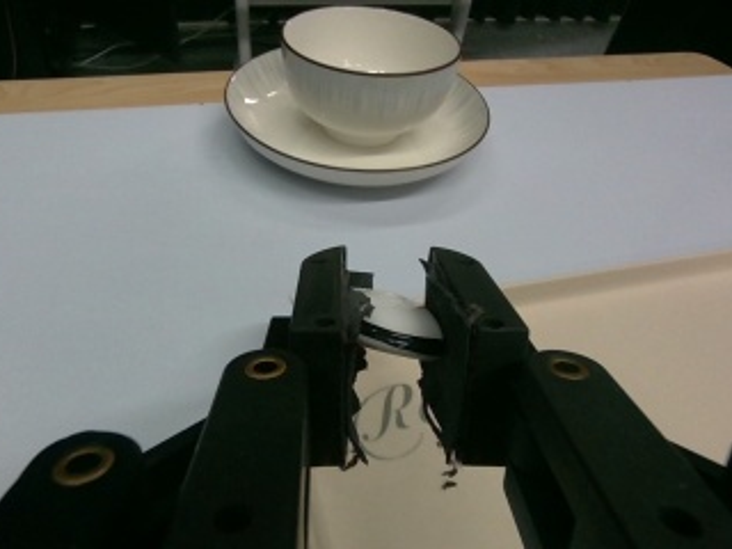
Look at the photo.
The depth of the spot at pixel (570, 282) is 26.8 centimeters.
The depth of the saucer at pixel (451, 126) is 35.9 centimeters.
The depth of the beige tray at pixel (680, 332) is 26.5 centimeters.
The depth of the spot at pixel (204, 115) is 36.4 centimeters.
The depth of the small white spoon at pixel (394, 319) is 9.7 centimeters.
